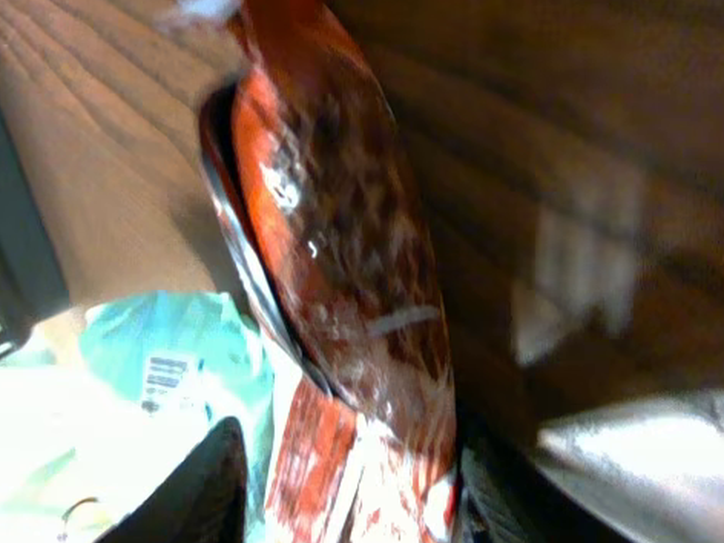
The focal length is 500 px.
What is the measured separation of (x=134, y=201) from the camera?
7.00 inches

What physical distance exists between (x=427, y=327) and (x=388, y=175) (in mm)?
23

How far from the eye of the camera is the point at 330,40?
68 mm

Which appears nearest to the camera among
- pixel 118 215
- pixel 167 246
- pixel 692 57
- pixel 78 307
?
pixel 692 57

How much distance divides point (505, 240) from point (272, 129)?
0.120ft

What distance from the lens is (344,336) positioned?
7.0cm

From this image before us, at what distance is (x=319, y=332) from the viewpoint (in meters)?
0.070

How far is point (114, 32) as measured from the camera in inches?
5.30

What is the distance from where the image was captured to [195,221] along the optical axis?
0.147 m

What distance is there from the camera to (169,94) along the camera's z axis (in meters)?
0.126

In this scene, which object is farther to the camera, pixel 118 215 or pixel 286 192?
pixel 118 215

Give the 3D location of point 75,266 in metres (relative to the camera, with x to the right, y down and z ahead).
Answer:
(-0.179, -0.003, 0.300)

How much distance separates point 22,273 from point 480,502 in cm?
36.2

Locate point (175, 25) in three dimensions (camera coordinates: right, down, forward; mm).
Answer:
(-43, -57, 111)

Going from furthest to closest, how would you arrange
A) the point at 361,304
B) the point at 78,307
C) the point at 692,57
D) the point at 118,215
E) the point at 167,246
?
1. the point at 78,307
2. the point at 118,215
3. the point at 167,246
4. the point at 361,304
5. the point at 692,57

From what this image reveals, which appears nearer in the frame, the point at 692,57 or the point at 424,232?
the point at 692,57

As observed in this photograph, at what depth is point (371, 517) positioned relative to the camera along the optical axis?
0.085 metres

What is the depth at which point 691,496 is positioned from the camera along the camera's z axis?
70 millimetres

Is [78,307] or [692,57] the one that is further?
[78,307]

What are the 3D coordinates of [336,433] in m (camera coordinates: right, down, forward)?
(-0.004, 0.027, 0.083)

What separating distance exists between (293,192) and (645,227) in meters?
0.042

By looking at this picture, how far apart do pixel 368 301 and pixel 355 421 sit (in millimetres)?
21

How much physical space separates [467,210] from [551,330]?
0.85 inches
